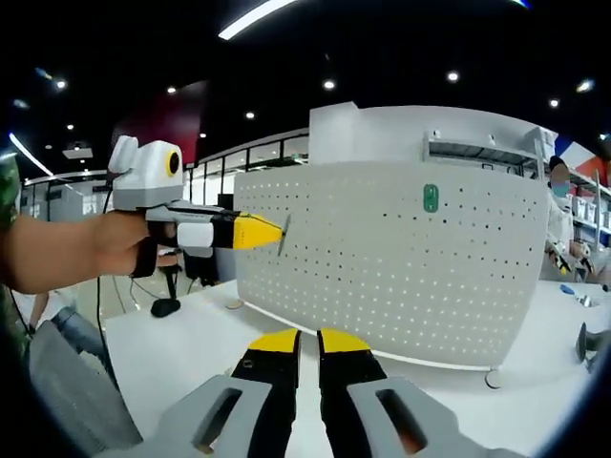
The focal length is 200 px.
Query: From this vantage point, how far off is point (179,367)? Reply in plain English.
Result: Estimated at 10.4 inches.
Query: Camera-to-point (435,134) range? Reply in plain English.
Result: Its depth is about 63.2 inches.
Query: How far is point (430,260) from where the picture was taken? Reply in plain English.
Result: Estimated at 11.3 inches.
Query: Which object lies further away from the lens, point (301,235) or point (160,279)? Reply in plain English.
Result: The more distant is point (160,279).
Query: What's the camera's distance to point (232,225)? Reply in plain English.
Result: Estimated at 6.5 inches.
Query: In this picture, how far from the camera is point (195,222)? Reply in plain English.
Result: Maybe 5.9 inches.
